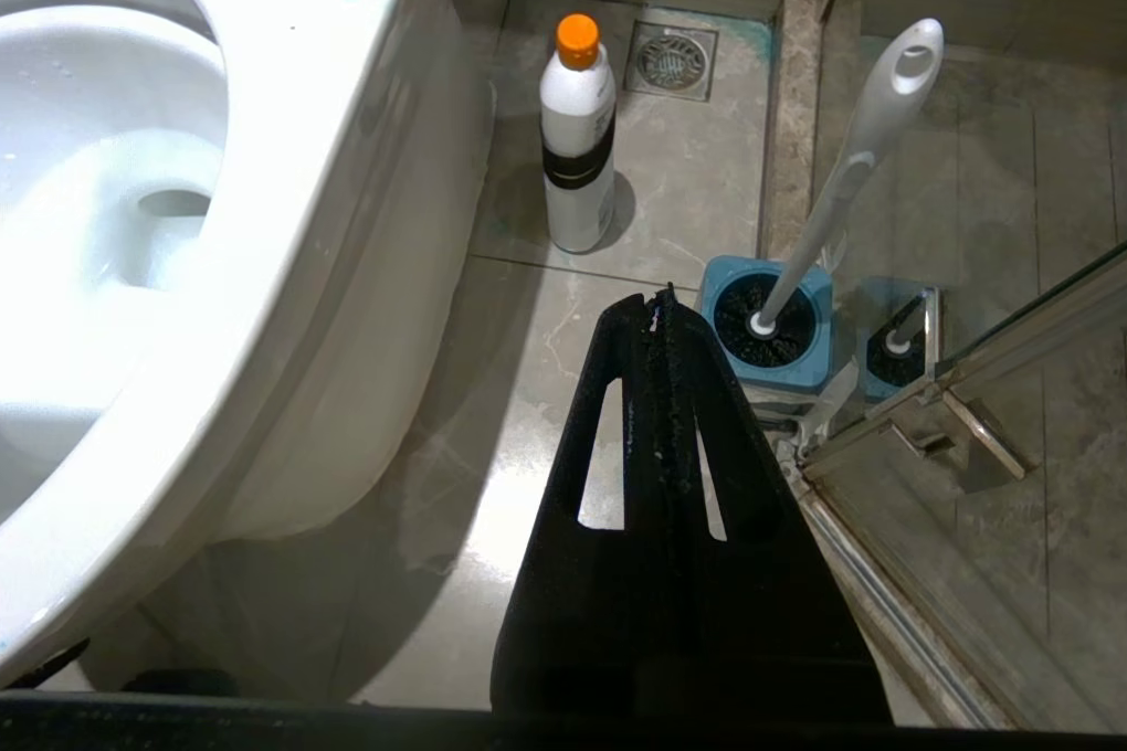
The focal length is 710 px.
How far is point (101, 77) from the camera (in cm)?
44.9
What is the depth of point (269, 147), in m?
0.326
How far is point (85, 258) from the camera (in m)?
0.497
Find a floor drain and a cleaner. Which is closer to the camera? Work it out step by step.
Floor drain: at (672, 60), depth ≈ 84.3 cm
Cleaner: at (575, 144), depth ≈ 57.6 cm
Compare the depths: 57.6 < 84.3
Closer to the camera: cleaner
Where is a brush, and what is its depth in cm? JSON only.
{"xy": [853, 165], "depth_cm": 34.8}
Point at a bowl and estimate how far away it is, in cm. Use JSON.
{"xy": [313, 176], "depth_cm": 32.1}
